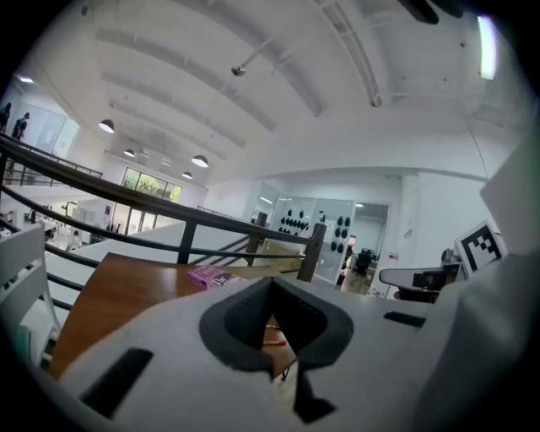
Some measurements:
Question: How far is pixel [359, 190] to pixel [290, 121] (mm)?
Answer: About 2639 mm.

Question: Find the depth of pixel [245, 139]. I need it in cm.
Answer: The depth is 394.1 cm.

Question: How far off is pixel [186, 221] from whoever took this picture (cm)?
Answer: I'd say 60.9 cm.

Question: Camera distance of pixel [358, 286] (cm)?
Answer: Close to 307.7 cm.

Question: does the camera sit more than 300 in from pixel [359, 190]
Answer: no

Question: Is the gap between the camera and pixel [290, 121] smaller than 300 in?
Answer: yes

